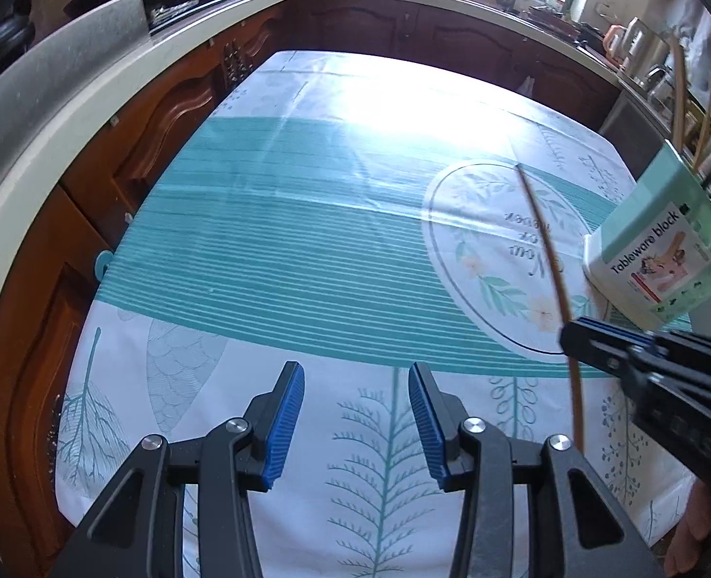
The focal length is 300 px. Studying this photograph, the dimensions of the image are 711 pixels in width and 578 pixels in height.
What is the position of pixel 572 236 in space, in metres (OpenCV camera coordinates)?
(0.205, -0.050, 0.225)

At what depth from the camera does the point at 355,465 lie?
0.14m

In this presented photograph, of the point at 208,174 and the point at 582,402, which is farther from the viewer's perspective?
the point at 208,174

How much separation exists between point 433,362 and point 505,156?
0.24 m

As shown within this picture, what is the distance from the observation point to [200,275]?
0.595 feet

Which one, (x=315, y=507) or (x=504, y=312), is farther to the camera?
(x=504, y=312)

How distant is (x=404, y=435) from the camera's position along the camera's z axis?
14.6 cm

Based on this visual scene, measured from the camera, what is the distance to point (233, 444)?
66 mm

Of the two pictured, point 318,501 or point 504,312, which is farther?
point 504,312

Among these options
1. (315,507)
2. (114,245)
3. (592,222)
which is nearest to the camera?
(315,507)

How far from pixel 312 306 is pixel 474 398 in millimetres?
111

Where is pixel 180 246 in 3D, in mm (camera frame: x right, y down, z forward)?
(-128, -31, 190)

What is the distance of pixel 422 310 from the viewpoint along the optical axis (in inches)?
7.09

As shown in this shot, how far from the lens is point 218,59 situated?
0.36m

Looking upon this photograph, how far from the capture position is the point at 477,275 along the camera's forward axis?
0.20 metres

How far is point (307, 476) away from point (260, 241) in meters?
0.15

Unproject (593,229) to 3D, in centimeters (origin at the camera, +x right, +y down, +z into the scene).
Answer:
(24.9, -6.3, 23.5)

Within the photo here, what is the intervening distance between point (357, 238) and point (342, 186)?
0.05 metres

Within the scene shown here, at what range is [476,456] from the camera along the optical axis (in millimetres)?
63

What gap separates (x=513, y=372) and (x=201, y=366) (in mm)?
191

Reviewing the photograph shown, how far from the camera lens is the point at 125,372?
0.15 metres

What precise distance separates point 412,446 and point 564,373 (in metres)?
0.12

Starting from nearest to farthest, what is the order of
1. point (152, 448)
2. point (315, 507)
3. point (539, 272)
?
point (152, 448) < point (315, 507) < point (539, 272)
